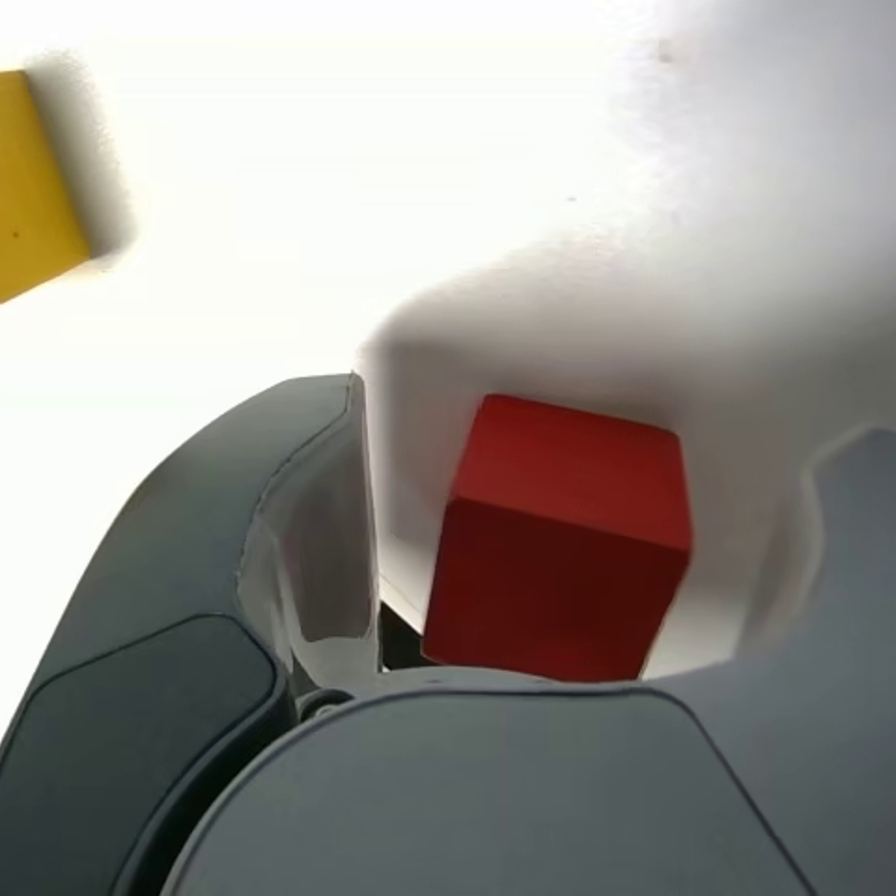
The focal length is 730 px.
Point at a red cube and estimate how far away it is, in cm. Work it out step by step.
Position in the image: (557, 538)
Edges: (444, 524), (686, 567)
Size in pixels = √((686 - 444)² + (567 - 524)²) = 246 px
Real size ≈ 3.9 cm
Depth = focal length × real size / size in pixels = 730 × 3.9 / 246 = 11.6 cm
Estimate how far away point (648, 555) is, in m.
0.117
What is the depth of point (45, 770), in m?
0.063
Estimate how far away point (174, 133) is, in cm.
14.6
